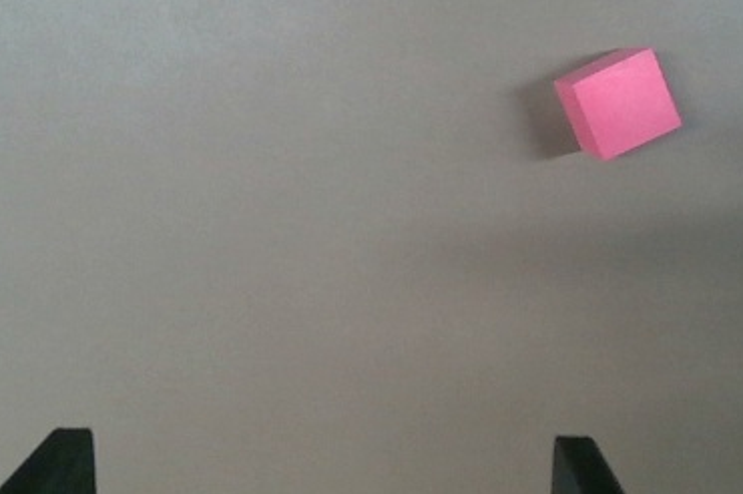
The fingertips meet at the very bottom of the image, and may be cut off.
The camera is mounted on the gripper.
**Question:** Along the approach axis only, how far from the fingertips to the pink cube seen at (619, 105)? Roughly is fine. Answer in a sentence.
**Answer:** The forward distance from the fingertips along the gripper's pointing direction to the pink cube seen at (619, 105) is 15 in.

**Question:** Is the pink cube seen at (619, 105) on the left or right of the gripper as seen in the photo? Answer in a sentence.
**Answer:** With the gripper as reference, the pink cube seen at (619, 105) sits to the right.

